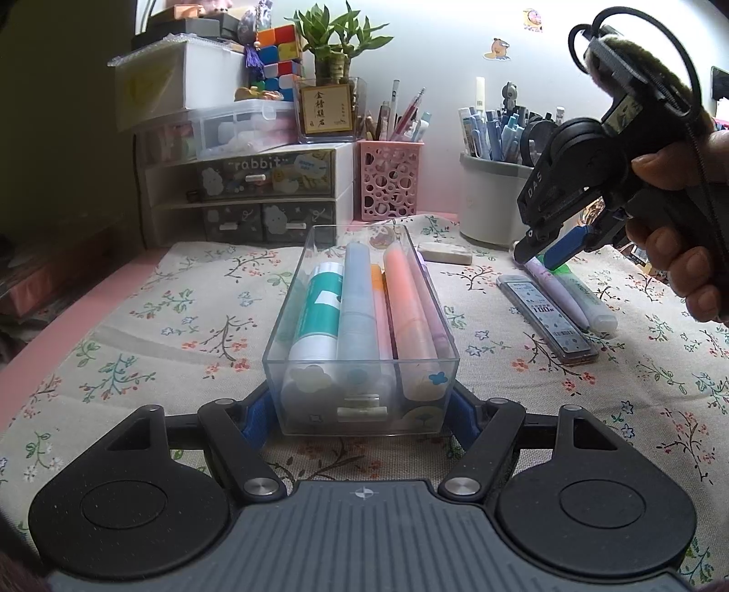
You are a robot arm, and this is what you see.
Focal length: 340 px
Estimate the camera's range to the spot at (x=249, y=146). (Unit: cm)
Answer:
27.8 cm from the camera.
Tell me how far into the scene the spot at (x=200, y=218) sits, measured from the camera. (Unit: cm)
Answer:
Its depth is about 33.5 cm.
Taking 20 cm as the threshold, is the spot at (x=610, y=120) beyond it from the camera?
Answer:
No.
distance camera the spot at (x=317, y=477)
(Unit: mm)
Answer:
122 mm, roughly.
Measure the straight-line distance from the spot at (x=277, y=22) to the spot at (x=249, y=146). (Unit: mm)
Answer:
It's about 208 mm.
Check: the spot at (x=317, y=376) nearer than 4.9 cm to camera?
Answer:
No.
